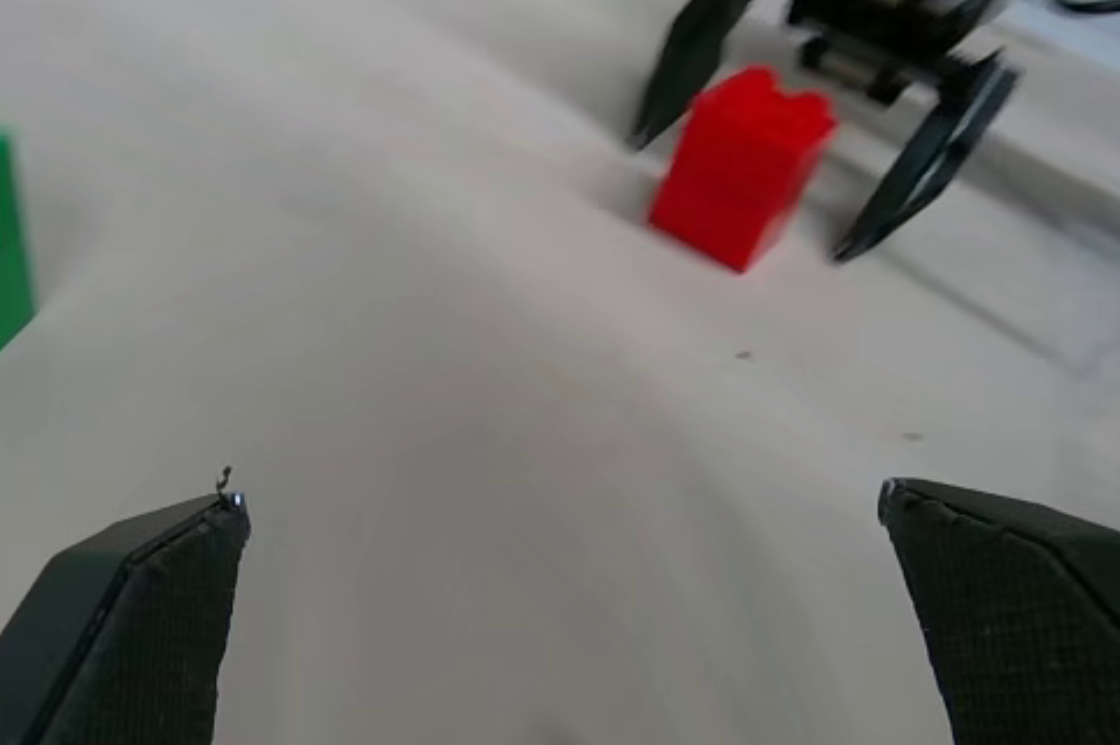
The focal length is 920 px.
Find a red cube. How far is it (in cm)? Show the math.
Location: (753, 143)
Edges: (696, 247), (777, 89)
Size in the image = √((777 − 696)² + (247 − 89)²) = 178 px
Physical size ≈ 4.4 cm
Distance = focal length × physical size ÷ size in the image = 920 × 4.4 ÷ 178 = 22.7 cm
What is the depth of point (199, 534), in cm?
8.7
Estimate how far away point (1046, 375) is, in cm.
25.4
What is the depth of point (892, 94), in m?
0.30
